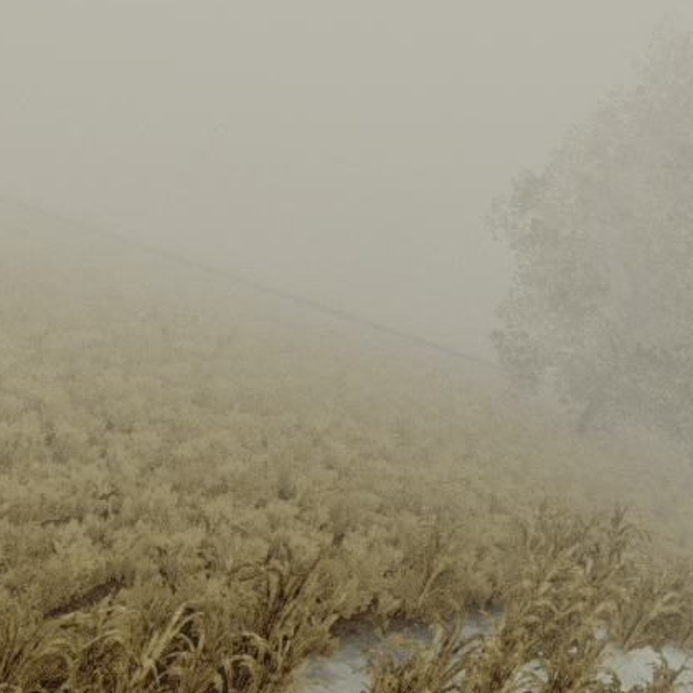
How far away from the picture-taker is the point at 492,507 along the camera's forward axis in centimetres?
1240

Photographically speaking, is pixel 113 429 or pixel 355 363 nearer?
pixel 113 429

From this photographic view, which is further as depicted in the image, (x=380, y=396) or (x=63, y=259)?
(x=63, y=259)

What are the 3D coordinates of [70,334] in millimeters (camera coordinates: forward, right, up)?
(13922, -6652, 290)

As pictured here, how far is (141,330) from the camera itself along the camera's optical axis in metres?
15.8

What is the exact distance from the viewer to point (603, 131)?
21.8 m

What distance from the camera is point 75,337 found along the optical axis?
13.9m

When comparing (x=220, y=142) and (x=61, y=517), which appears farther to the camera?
(x=220, y=142)

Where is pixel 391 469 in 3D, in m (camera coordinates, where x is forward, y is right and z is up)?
(11.55, 1.05, -2.71)

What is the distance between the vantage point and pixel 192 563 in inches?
271

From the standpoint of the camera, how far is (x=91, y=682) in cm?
444

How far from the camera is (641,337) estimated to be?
23.0m

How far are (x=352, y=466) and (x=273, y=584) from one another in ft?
15.9

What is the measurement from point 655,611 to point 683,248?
13.0m

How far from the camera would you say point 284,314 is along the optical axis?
29.6 m

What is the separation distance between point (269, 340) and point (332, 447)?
10.6m

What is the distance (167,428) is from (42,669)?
5764mm

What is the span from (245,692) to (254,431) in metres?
6.56

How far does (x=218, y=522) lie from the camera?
794 centimetres

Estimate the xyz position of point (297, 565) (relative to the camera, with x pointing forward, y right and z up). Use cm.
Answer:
(749, -63, -305)

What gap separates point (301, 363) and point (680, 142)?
16.3 metres

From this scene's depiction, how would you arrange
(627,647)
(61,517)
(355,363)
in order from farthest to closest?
(355,363) → (627,647) → (61,517)

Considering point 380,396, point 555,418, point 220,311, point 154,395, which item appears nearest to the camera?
point 154,395
